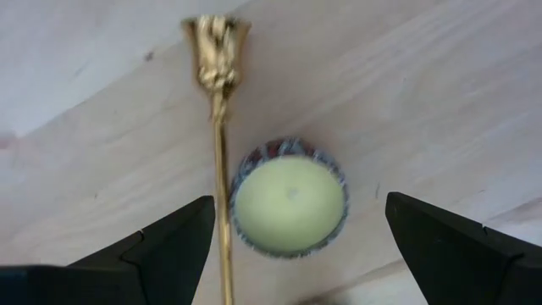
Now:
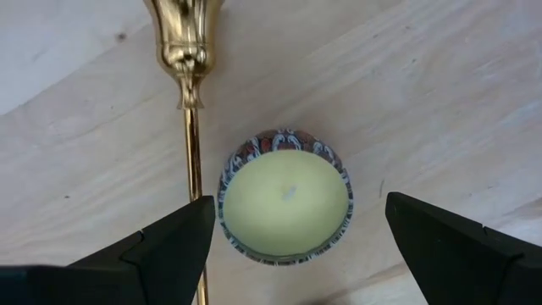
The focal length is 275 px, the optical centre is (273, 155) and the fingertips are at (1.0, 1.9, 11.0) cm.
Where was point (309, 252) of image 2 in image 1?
[310, 247]
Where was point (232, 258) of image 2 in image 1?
[244, 251]
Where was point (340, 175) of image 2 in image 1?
[337, 180]
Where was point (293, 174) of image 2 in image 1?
[296, 178]
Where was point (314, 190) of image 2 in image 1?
[314, 192]
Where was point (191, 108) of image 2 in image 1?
[221, 121]
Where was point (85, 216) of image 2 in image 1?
[111, 212]
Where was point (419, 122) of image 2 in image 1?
[409, 133]
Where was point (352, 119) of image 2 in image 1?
[350, 129]
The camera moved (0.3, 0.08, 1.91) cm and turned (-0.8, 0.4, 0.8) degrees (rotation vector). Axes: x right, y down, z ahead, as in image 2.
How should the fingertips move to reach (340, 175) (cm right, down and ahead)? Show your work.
Same point in image 1: (337, 180)
Lens distortion: small
Without the rotation = (337, 180) rotated by (0.8, -0.4, -0.8) degrees = (335, 175)
Disparity in x = 335 - 340 = -5 px, too small to triangulate
Depth by eye ≈ 11.8 cm
Right of the camera = (x - centre x) · depth / focal length = (340 - 273) · 11.8 / 275 = 2.9 cm
Down from the camera = (y - centre y) · depth / focal length = (175 - 155) · 11.8 / 275 = 0.9 cm
From the fingertips = (right, down, depth) - fingertips = (2.9, 0.9, 11.8) - (1.0, 1.9, 11.0) = (1.9, -1.0, 0.8) cm
If I closed now, would that point be between the fingertips? maybe
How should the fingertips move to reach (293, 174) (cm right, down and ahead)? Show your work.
Same point in image 1: (296, 178)
Lens distortion: small
Without the rotation = (296, 178) rotated by (0.8, -0.4, -0.8) degrees = (294, 174)
Disparity in x = 294 - 293 = 1 px, too small to triangulate
Depth by eye ≈ 11.5 cm
Right of the camera = (x - centre x) · depth / focal length = (293 - 273) · 11.5 / 275 = 0.8 cm
Down from the camera = (y - centre y) · depth / focal length = (174 - 155) · 11.5 / 275 = 0.8 cm
From the fingertips = (right, down, depth) - fingertips = (0.8, 0.8, 11.5) - (1.0, 1.9, 11.0) = (-0.2, -1.1, 0.5) cm
If I closed now, would that point be between the fingertips? maybe
